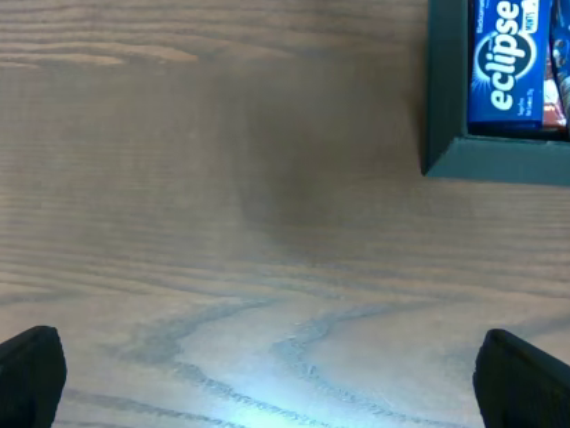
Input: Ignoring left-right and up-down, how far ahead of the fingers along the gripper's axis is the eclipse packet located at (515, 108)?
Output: Estimated 16.7 cm.
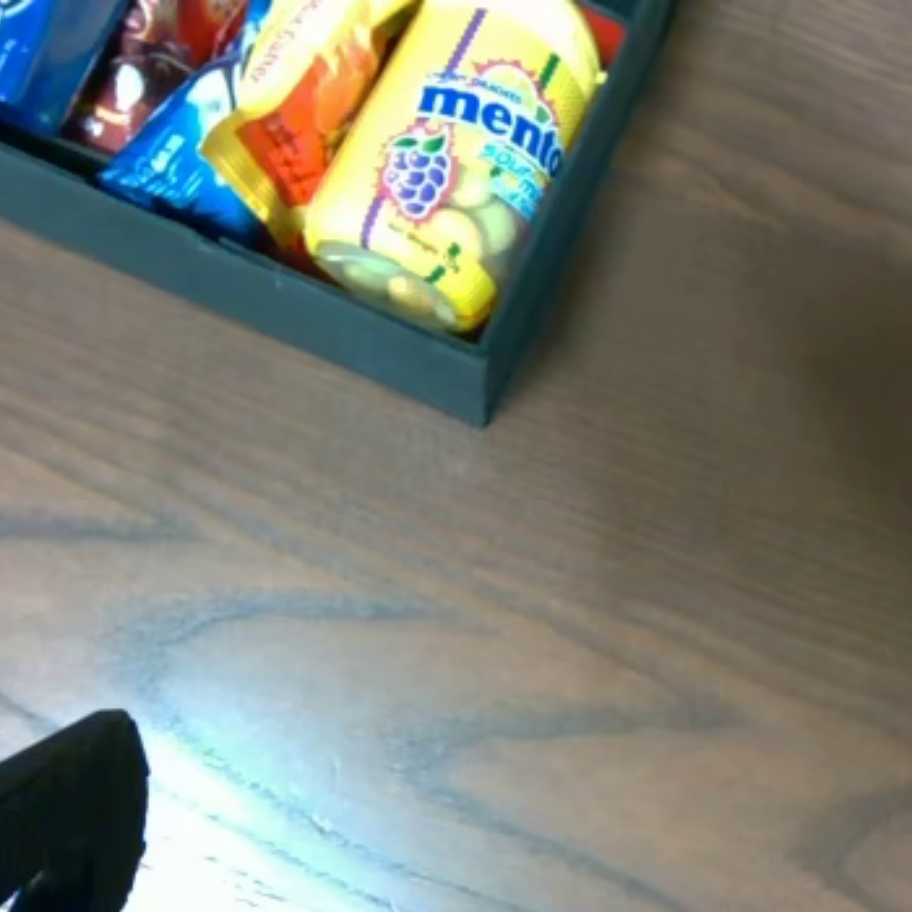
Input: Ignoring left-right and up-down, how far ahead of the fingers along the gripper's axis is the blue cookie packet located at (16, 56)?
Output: Estimated 18.8 cm.
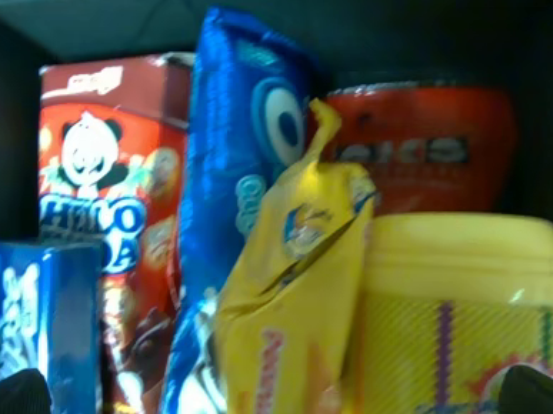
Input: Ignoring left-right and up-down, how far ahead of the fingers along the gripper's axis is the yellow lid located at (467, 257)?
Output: Estimated 2.0 cm.
